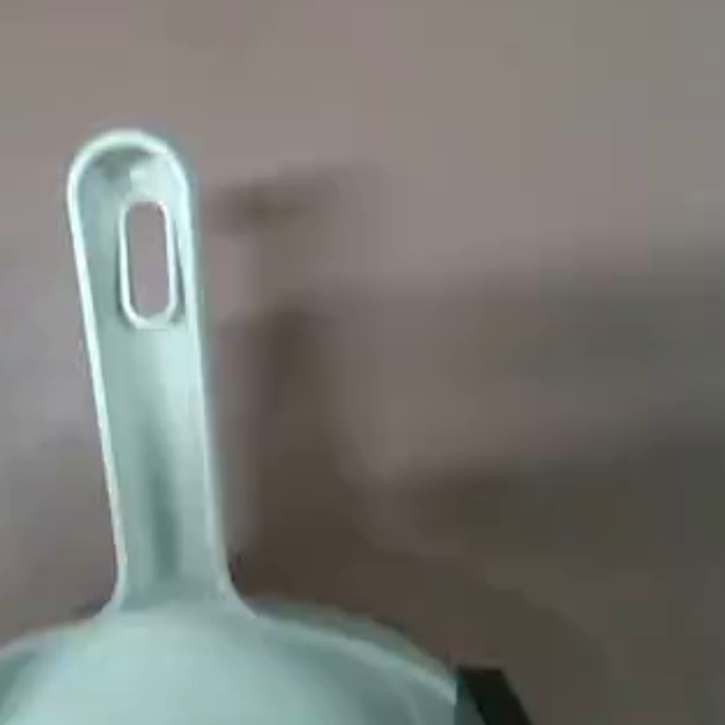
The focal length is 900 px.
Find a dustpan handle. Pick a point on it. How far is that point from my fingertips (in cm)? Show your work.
Where the fingertips would meet: pixel (197, 682), depth ≈ 15.6 cm
Dustpan handle: pixel (151, 387), depth ≈ 24.5 cm
Forward = object depth − fingertip depth = 24.5 − 15.6 = 8.9 cm
Right of the fingertips ≈ -1.7 cm
Down from the fingertips ≈ -5.1 cm
Straight-line distance = √(forward² + right² + down²) = √(8.9² + (-1.7)² + (-5.1)²) = 10.4 cm
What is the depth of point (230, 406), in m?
0.30
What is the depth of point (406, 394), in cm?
29.9
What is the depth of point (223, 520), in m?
0.31
